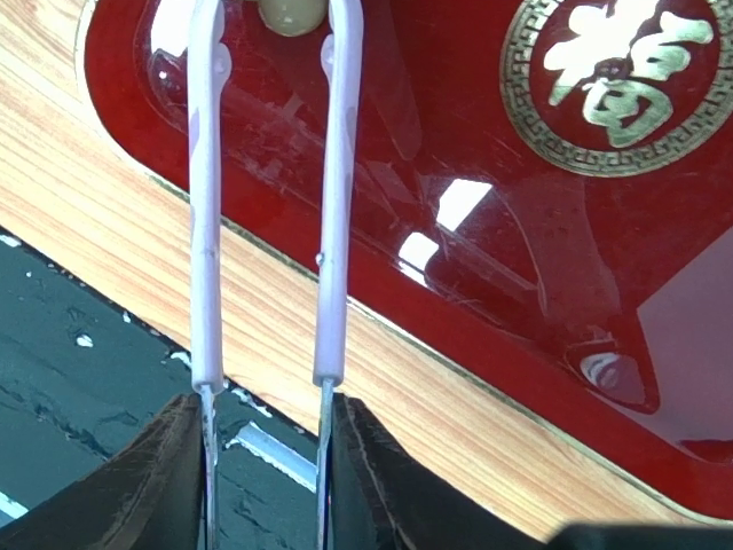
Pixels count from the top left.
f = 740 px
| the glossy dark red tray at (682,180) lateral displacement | right: 0.106 meters |
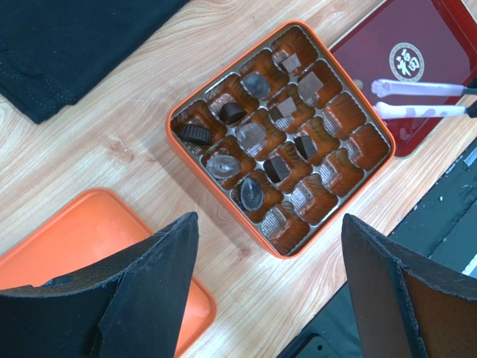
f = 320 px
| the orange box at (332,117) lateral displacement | right: 0.068 meters |
